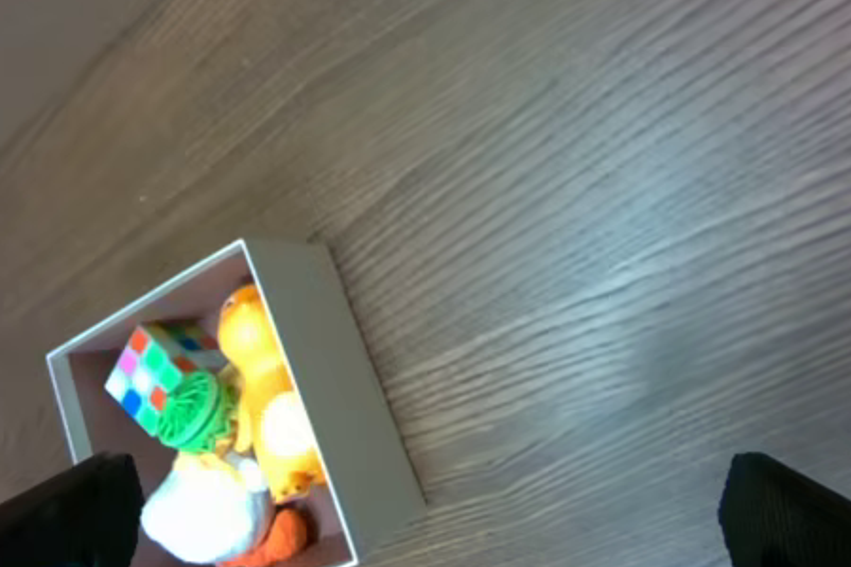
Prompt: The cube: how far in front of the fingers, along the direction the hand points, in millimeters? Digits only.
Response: 294

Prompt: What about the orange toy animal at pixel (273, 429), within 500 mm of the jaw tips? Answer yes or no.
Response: yes

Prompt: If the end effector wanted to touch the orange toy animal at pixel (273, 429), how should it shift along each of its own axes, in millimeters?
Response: left by 91, down by 173 and forward by 222

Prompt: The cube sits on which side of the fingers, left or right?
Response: left

